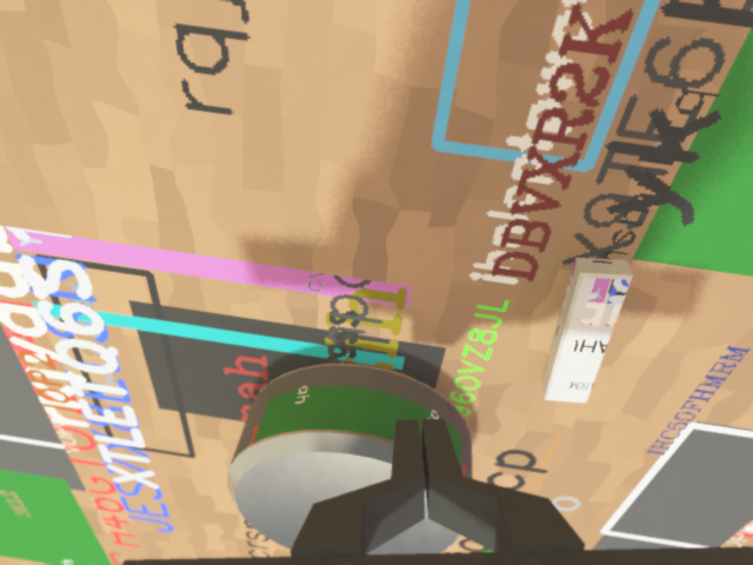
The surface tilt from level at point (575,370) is 0°.
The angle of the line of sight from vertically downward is 40°.
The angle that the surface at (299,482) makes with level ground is 0°.
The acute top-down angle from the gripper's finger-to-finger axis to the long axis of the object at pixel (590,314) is 90°.
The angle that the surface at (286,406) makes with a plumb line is 0°.
